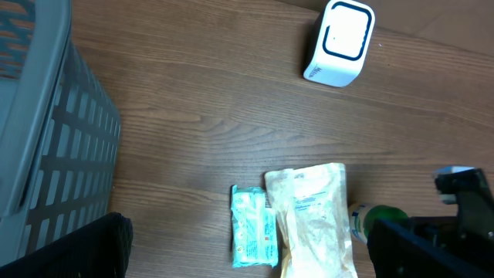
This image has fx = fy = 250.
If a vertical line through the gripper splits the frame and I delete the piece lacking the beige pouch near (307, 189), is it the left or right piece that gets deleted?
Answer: left
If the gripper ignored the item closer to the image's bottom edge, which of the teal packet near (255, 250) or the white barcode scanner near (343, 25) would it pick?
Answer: the white barcode scanner
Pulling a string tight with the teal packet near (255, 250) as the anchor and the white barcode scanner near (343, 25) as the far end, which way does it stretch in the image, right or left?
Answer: right
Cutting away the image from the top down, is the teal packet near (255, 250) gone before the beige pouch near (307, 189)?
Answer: no
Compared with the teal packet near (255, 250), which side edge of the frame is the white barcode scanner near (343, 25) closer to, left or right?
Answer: right
